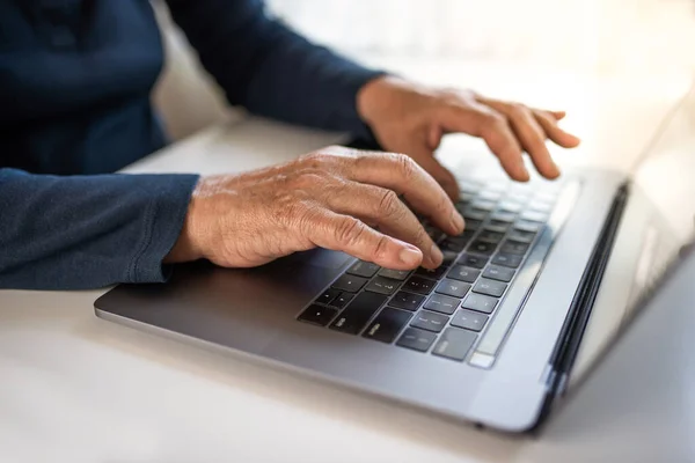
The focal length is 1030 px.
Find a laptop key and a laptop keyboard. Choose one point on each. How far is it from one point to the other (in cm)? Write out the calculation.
Laptop key: pixel (358, 313), depth ≈ 67.7 cm
Laptop keyboard: pixel (446, 287), depth ≈ 70.4 cm
Offset across the image ≈ 6.2 cm
Depth offset = 70.4 - 67.7 = 2.7 cm
Distance = √(offset across the image² + depth offset²) = √(6.2² + 2.7²) = 6.8 cm
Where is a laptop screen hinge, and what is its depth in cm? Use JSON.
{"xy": [585, 300], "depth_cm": 69.5}
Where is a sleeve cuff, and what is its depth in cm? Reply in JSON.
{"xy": [161, 225], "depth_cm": 73.2}
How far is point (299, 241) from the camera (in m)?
0.705
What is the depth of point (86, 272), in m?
0.735
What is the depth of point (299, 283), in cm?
71.7
